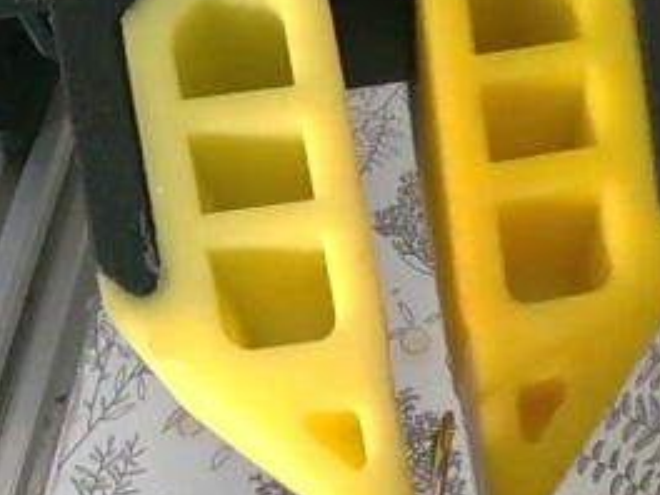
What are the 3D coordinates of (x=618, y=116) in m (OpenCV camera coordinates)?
(0.028, -0.013, 0.092)

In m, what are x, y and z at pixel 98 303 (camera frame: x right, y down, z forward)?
(-0.073, 0.018, 0.317)

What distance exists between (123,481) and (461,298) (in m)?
0.213

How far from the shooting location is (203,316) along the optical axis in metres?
0.092

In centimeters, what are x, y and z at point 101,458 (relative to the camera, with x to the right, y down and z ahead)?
(-6.6, 6.1, 28.8)

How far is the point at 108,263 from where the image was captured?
0.093m

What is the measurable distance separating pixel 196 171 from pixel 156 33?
0.014m

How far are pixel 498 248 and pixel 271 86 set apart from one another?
0.030 metres

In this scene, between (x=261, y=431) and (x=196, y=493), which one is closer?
(x=261, y=431)

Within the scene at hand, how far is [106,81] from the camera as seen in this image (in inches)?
3.72

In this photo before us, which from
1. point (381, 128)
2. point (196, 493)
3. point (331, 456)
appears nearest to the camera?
point (331, 456)

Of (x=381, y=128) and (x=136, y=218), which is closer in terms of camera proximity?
(x=136, y=218)

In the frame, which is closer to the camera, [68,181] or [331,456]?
[331,456]

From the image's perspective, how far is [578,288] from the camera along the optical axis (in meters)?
0.099

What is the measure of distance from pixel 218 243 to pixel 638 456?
220 mm

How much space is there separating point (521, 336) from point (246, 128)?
3.3cm

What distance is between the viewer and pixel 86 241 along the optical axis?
0.338 m

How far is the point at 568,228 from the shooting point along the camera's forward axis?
9.4 centimetres

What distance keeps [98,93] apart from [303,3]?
0.021 m

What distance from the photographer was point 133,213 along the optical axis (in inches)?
3.67

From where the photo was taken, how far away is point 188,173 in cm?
9.3

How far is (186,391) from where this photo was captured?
0.094 metres

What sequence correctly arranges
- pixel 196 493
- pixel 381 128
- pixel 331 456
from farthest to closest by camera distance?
1. pixel 381 128
2. pixel 196 493
3. pixel 331 456
